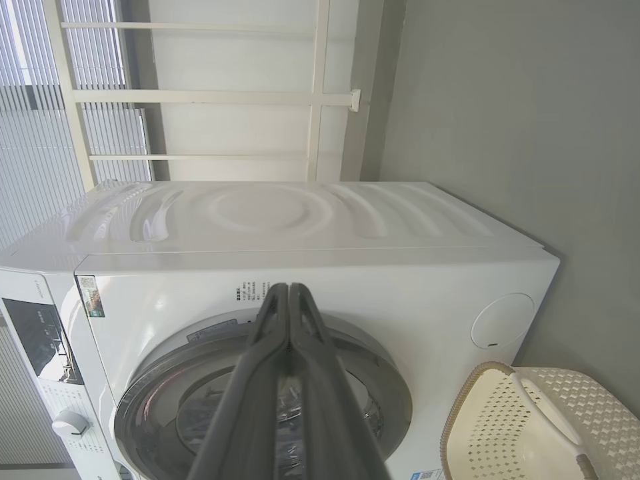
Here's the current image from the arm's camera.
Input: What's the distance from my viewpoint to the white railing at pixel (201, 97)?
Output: 98.7 centimeters, roughly.
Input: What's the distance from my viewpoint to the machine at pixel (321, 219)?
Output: 55.7 centimeters, roughly.
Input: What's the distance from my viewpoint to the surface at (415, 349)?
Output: 51.1 centimeters, roughly.
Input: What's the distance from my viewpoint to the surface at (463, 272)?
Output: 46.4 centimeters, roughly.
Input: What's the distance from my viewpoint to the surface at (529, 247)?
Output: 52.4 centimeters, roughly.
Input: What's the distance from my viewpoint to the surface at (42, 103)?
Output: 96.7 centimeters, roughly.
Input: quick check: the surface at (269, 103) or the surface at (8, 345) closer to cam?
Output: The surface at (269, 103), by the look of it.
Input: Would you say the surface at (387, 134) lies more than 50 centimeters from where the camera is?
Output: Yes
